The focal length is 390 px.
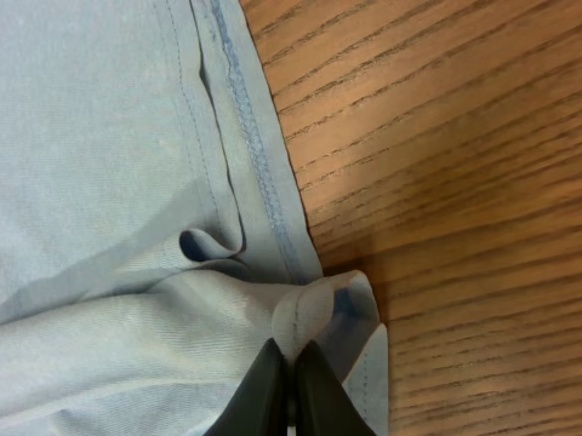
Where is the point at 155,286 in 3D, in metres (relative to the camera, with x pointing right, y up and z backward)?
(-0.060, -0.030, -0.174)

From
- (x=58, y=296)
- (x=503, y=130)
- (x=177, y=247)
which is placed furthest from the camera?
(x=58, y=296)

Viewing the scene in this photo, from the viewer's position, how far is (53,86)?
0.169 meters

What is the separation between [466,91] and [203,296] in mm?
127

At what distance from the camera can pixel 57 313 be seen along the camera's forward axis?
0.183 meters

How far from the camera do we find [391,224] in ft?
0.494

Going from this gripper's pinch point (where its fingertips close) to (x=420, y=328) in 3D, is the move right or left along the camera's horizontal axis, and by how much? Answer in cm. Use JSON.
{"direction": "right", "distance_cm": 5.1}

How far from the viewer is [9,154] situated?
0.592ft

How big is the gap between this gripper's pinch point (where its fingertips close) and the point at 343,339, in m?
0.063

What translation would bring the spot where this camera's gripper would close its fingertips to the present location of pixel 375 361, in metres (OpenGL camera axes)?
(0.034, -0.023, -0.063)

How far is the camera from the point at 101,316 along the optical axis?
0.173 m

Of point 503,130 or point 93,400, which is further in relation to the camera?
point 93,400

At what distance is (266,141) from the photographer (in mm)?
155

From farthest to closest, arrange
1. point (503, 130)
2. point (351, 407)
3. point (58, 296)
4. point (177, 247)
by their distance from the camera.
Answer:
point (58, 296), point (177, 247), point (503, 130), point (351, 407)

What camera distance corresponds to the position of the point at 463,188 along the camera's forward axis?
142mm

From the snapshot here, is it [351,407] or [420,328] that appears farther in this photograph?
[420,328]

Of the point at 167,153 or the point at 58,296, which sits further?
the point at 58,296

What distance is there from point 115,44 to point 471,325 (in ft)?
0.593

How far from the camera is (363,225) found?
0.502ft

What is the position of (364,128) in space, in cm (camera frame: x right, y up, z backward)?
(2.7, 3.3, -14.6)

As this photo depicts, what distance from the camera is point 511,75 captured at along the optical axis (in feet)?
0.435

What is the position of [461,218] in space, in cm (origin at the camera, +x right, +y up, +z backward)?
(6.3, 0.0, -14.4)

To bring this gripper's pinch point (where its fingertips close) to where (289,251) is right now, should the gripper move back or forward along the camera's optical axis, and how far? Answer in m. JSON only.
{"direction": "forward", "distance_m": 0.066}

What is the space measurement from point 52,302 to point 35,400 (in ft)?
0.174

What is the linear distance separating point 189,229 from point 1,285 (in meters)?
0.115

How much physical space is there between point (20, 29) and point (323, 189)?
147mm

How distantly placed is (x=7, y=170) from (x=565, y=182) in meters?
0.232
